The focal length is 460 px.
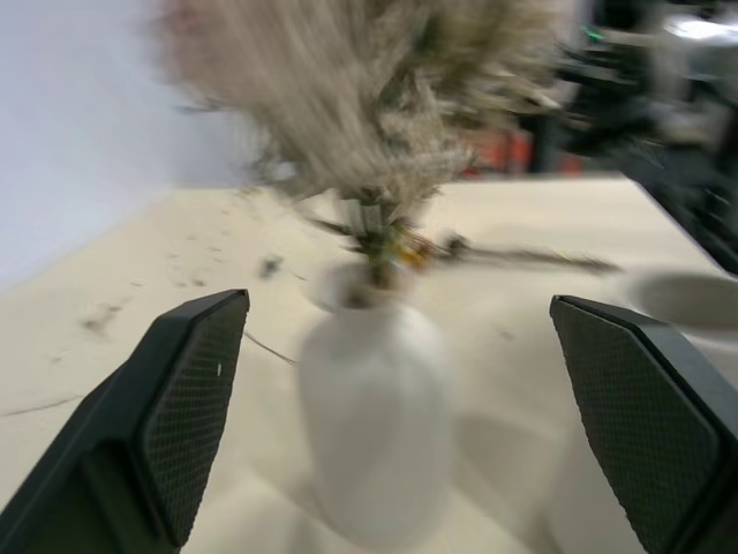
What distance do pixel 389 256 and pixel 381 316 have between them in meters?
0.032

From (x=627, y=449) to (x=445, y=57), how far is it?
9.1 centimetres

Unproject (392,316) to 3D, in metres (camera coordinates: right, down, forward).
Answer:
(0.010, 0.015, 0.185)

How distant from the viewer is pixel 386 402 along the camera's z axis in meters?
0.187

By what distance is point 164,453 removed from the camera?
0.204ft

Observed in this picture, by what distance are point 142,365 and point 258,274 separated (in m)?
0.456

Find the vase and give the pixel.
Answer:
(374, 427)

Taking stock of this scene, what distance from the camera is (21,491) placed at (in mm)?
53

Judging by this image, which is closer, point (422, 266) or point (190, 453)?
point (190, 453)

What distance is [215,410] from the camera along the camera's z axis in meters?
0.080

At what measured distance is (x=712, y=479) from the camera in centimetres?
5.8

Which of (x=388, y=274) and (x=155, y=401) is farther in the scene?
(x=388, y=274)

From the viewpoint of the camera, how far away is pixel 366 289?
17.8 centimetres

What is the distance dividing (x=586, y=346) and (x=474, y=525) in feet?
0.620

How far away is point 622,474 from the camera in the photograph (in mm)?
75

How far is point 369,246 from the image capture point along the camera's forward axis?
14.9 centimetres

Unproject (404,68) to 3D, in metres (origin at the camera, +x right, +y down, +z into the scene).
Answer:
(0.008, -0.050, 0.106)

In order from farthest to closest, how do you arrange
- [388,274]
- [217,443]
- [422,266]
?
[422,266] → [388,274] → [217,443]
